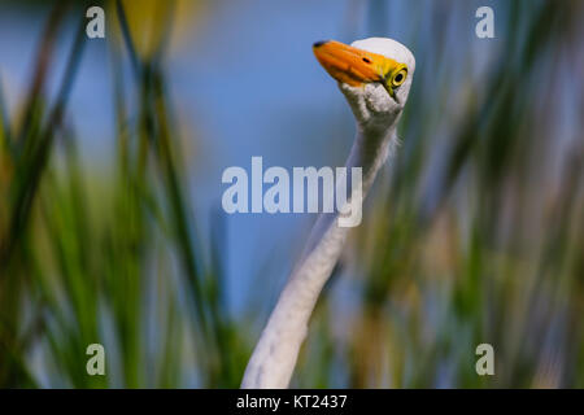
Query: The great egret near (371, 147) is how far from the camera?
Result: 73.1 centimetres.
